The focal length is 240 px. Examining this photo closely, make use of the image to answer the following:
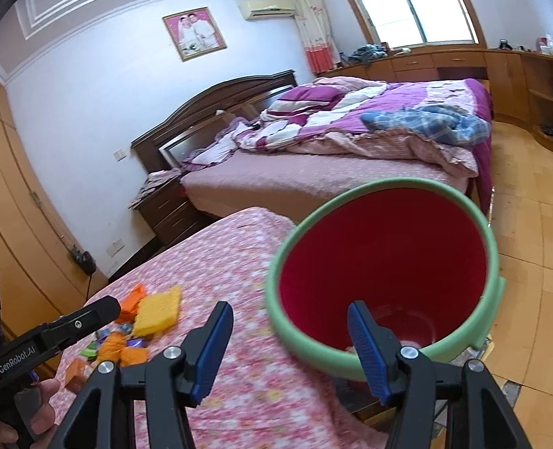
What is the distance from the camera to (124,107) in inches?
67.99

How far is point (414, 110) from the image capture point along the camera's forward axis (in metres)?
0.625

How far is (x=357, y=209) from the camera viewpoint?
31.9 centimetres

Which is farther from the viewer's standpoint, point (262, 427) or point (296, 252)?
point (296, 252)

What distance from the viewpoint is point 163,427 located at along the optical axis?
0.133ft

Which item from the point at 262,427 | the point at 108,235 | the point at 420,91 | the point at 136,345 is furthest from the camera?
the point at 108,235

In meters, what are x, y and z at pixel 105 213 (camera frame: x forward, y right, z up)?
(1.790, -1.527, 0.131)

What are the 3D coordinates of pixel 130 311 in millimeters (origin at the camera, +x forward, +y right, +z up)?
(320, -235, -133)

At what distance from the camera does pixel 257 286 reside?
0.282 m

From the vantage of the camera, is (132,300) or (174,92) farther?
(174,92)

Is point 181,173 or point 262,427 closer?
point 262,427

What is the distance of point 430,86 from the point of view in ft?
4.189

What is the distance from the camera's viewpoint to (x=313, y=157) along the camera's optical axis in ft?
3.026

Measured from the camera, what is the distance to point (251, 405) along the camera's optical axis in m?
0.159

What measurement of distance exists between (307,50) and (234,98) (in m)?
1.484

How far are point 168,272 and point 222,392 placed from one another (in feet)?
0.943

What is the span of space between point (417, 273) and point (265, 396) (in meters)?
0.280

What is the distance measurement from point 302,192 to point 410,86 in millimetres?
1491

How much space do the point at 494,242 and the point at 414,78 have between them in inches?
113.07

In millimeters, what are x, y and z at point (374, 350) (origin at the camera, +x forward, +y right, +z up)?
(74, 35, -45)

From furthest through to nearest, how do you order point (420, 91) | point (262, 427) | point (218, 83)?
point (218, 83)
point (420, 91)
point (262, 427)

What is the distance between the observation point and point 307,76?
115.16 inches

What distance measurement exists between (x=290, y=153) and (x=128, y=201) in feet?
5.332
